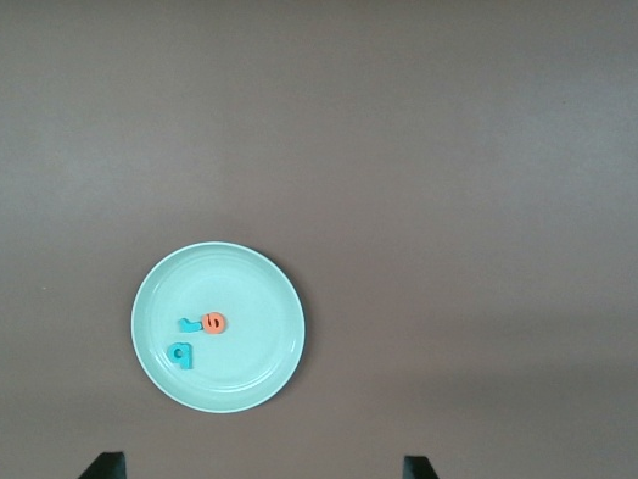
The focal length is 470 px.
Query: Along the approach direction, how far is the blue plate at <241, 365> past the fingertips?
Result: 39.1 centimeters
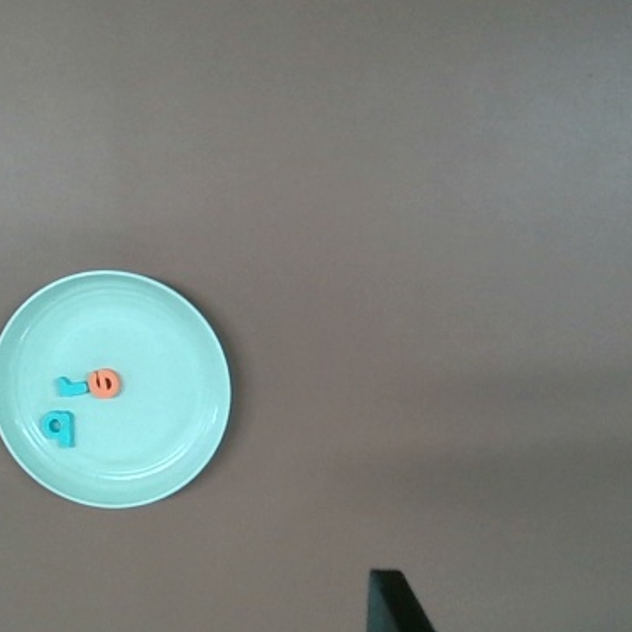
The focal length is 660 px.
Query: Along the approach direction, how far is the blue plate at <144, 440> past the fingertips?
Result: 39.1 centimeters
